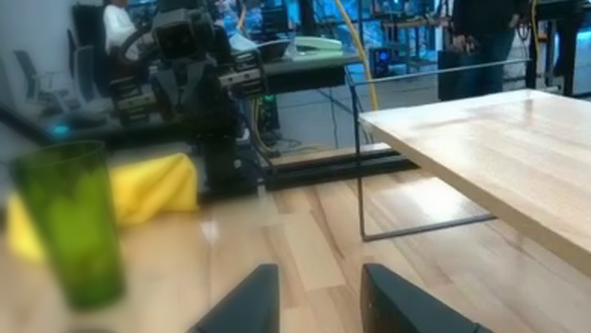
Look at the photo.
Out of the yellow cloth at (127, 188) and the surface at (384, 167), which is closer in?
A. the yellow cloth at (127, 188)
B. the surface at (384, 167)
A
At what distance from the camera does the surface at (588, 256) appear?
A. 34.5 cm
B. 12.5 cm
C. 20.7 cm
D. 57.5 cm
C
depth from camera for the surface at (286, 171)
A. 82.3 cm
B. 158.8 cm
A
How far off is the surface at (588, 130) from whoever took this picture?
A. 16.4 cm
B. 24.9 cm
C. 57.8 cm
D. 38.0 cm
D
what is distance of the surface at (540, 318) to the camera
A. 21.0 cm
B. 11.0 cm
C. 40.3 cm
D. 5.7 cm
C
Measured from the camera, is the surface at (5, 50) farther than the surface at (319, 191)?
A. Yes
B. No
A
